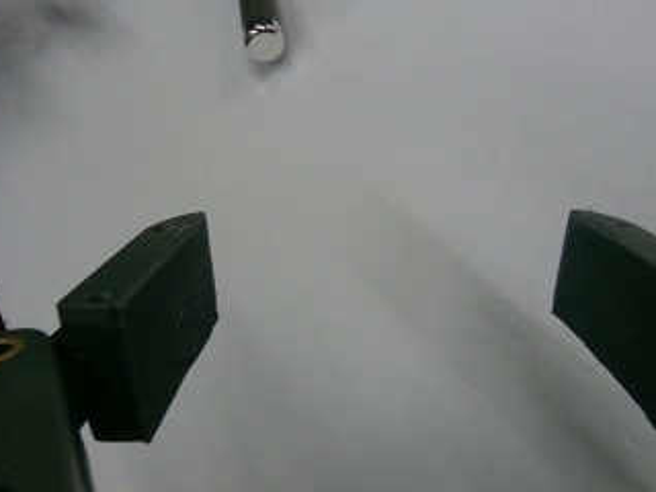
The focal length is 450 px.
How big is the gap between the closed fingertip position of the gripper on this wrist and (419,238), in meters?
0.045

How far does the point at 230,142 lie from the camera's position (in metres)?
0.209

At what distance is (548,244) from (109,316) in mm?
122

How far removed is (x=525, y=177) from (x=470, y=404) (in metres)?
0.077

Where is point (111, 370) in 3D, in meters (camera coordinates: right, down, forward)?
(-0.033, 0.019, 0.071)

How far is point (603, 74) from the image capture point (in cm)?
15.4

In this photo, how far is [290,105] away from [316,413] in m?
0.134

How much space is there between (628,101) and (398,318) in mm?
109

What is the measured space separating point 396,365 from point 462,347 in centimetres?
2.1

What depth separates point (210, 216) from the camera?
0.634ft

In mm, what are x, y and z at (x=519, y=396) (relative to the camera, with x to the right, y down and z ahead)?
(53, 42, 120)

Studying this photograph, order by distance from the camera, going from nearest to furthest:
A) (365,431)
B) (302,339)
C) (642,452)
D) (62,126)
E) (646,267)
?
(646,267), (642,452), (365,431), (302,339), (62,126)

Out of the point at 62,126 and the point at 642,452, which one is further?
the point at 62,126

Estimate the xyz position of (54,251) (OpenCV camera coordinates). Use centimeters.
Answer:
(-13.0, 0.2, 22.0)

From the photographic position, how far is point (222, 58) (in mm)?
240

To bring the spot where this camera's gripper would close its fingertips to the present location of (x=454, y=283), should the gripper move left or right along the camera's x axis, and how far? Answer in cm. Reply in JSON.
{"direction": "right", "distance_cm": 2.5}

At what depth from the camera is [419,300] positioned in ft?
0.468

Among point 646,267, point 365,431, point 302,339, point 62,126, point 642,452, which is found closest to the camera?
point 646,267

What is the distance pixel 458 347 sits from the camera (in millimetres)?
132

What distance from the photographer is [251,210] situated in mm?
186

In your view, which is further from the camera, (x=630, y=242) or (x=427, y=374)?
(x=427, y=374)

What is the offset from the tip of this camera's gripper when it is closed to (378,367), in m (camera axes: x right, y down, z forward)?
(0.000, 0.032, 0.027)

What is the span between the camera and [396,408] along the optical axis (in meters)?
0.131

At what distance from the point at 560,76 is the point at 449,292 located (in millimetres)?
93

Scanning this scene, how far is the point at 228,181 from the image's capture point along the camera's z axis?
19.8 centimetres

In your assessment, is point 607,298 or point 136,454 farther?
point 136,454

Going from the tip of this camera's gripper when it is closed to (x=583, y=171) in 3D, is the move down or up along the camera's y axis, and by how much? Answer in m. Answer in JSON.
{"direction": "up", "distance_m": 0.031}
